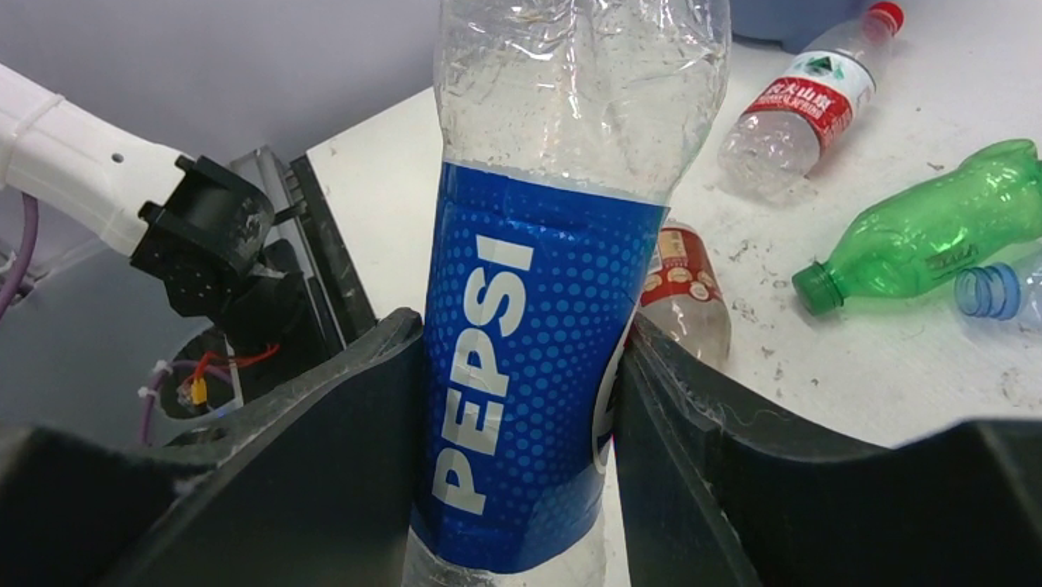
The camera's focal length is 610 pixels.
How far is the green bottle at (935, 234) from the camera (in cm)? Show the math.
Actual size ≈ 5.8 cm
Endpoints: (912, 187), (956, 275)
Size in the image = √((956 - 912)² + (275 - 187)²) = 98 px
Depth = focal length · actual size / size in the image = 610 · 5.8 / 98 = 36.1 cm
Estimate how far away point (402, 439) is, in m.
0.114
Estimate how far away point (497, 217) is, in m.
0.111
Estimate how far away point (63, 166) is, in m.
0.365
